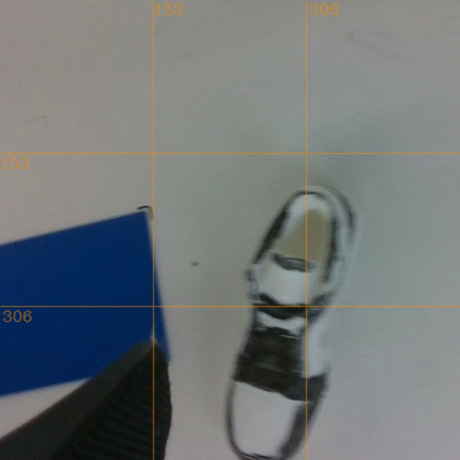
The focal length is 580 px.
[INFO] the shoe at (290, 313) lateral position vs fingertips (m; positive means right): -0.017
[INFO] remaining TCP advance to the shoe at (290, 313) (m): 0.170
